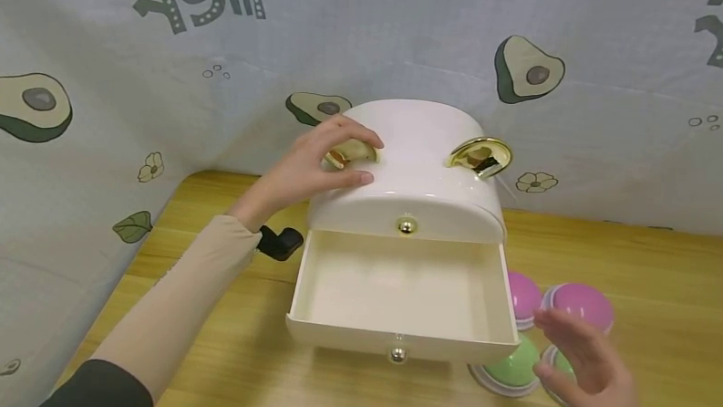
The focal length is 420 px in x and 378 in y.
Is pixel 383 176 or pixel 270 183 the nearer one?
pixel 270 183

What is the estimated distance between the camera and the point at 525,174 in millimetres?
637

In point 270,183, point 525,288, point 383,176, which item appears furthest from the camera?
point 525,288

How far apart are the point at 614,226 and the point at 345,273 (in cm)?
46.0

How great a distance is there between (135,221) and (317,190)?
1.205ft

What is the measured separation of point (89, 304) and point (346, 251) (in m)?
0.350

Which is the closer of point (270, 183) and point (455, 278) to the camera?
point (270, 183)

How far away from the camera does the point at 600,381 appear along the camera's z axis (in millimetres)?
403

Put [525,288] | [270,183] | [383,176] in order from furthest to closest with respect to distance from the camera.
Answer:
[525,288], [383,176], [270,183]

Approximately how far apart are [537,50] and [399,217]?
0.255 meters

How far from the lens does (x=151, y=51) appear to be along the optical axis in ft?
1.513

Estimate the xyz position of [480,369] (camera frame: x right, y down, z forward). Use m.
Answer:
(0.144, 0.221, 0.546)

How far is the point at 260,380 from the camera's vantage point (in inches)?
21.52

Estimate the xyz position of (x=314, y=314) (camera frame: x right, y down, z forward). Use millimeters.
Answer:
(-52, 134, 486)

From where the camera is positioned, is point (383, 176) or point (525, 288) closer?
point (383, 176)

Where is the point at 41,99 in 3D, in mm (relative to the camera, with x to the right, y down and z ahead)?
(-325, -116, 414)

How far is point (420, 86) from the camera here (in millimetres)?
534

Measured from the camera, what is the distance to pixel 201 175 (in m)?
0.746

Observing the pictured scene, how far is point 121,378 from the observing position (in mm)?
322

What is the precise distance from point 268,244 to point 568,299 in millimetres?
407

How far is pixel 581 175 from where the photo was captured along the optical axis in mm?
619

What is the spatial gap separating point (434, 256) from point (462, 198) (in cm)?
12.2

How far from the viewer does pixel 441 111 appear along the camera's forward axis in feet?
1.724
